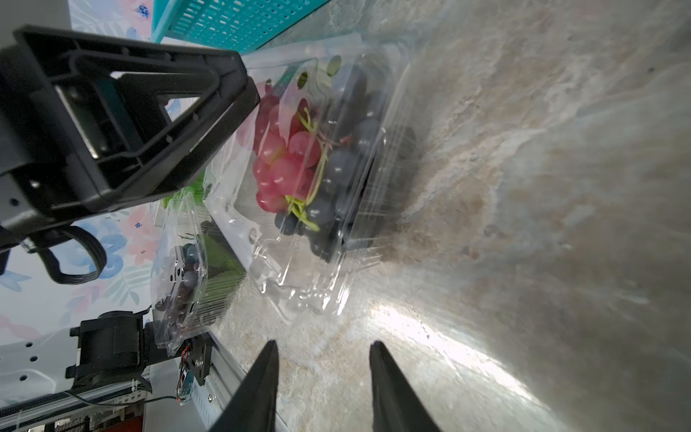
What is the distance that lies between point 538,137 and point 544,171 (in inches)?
0.71

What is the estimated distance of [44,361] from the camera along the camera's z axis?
0.30 meters

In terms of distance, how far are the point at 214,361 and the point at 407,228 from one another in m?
0.39

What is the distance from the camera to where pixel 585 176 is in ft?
0.40

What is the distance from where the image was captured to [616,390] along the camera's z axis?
0.11m

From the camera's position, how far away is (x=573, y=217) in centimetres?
12.3

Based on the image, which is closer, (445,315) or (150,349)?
(445,315)

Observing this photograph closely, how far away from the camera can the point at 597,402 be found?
114mm

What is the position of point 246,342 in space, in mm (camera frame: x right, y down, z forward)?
(-121, 167, 344)

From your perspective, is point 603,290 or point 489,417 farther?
point 489,417

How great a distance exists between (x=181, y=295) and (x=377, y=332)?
0.891 feet

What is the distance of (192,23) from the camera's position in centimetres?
30.4

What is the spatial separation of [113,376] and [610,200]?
0.52 m

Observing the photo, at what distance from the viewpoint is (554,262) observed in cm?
12.7

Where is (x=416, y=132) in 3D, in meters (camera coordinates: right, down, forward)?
(0.064, -0.059, 0.184)

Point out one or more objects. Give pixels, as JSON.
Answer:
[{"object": "red grapes", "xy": [284, 156]}]

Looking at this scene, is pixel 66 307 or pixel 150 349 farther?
pixel 66 307

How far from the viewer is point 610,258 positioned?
0.11 m
